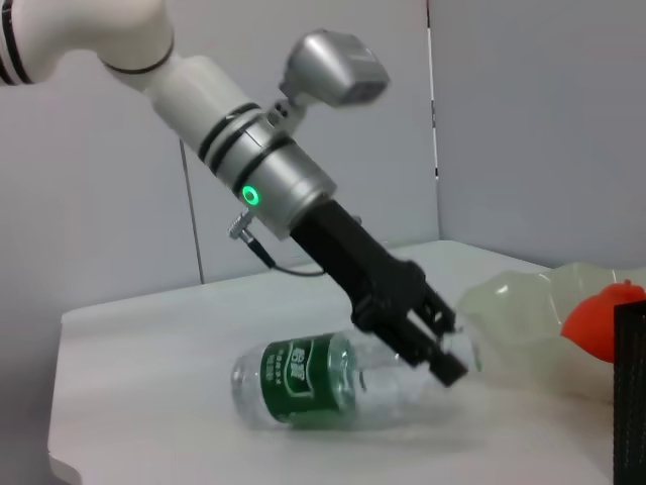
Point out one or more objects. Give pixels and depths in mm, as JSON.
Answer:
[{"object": "bottle", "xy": [314, 381], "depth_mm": 415}]

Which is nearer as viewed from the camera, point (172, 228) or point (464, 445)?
point (464, 445)

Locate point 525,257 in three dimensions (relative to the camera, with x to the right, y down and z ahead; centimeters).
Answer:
(27.6, 1.9, 86.8)

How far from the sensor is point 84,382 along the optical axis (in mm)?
587

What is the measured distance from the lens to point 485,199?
930 millimetres

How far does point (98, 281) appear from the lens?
0.852 m

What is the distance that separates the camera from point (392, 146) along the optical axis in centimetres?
99.3

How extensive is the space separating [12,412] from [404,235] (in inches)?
25.04

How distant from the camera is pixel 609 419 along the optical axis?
43.0cm

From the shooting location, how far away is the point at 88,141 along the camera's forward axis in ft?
2.701

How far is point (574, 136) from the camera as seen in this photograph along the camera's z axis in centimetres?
74.7

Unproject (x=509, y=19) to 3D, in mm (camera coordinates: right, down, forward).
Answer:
(236, -296, 814)

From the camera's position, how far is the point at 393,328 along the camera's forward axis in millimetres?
407

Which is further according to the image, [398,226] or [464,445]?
[398,226]

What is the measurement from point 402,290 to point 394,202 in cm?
61.4

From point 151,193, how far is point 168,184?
0.084 ft

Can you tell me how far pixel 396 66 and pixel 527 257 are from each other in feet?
1.183

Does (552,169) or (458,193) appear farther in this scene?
(458,193)
